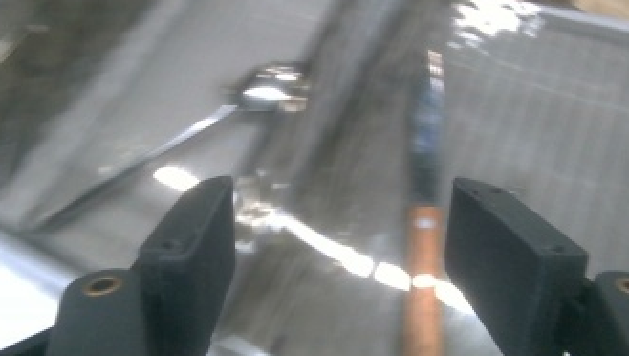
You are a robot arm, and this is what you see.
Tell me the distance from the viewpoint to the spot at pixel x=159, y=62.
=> 0.283 m.
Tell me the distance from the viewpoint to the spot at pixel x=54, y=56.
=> 0.297 m.
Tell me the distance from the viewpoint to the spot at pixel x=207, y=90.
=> 0.266 m.
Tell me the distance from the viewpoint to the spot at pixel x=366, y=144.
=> 0.232 m.
